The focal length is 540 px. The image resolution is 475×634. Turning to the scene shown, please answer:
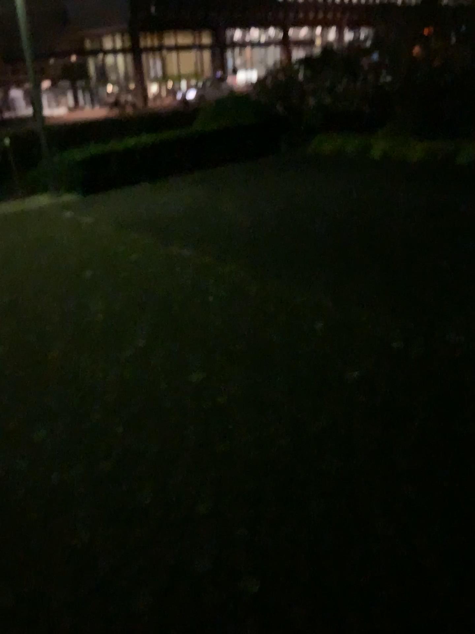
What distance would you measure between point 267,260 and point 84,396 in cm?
237

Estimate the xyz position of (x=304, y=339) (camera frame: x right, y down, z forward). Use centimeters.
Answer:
(44, 19, 348)

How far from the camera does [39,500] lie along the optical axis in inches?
92.2

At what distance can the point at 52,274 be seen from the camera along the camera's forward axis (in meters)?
4.98

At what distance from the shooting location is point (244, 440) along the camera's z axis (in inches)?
103

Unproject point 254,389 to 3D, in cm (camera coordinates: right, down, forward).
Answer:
(10, 44, 301)

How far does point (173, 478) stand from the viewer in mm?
2414

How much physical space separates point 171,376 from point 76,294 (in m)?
1.66

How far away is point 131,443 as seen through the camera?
265 cm

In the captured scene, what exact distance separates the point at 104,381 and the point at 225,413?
2.69ft

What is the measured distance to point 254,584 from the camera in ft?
6.24

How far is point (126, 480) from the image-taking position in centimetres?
242

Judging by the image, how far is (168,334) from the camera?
3.68 metres

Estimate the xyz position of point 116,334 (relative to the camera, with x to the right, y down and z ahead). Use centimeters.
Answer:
(-83, 17, 372)

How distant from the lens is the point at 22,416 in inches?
115
